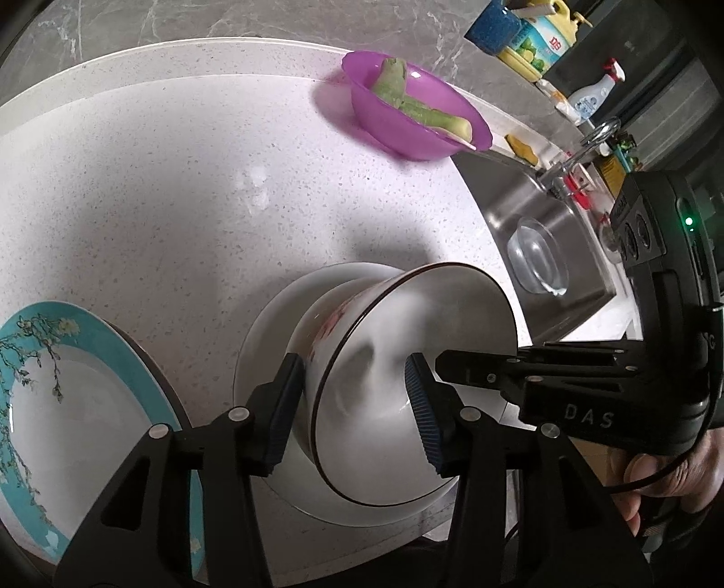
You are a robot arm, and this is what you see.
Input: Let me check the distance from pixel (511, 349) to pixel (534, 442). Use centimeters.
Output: 8.6
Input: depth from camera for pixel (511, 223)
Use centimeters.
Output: 75.3
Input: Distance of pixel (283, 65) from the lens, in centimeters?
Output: 29.3
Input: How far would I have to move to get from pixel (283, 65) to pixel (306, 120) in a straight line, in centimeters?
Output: 14.7
